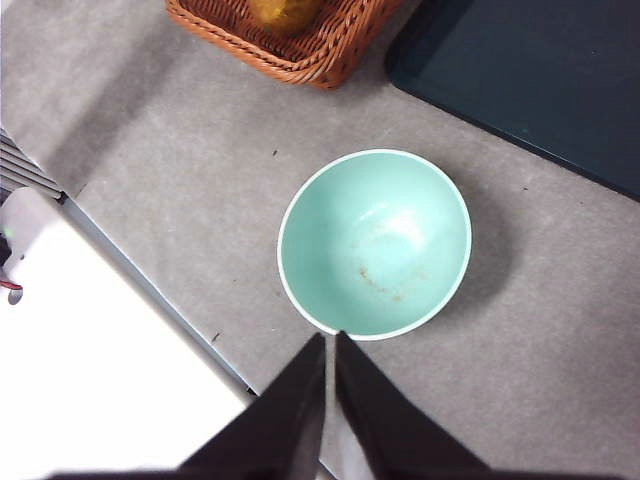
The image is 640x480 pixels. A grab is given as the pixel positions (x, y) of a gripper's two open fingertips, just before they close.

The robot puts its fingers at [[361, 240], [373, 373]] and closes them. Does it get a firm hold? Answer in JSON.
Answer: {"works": true}

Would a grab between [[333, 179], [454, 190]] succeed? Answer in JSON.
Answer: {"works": false, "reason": "finger_hits_object"}

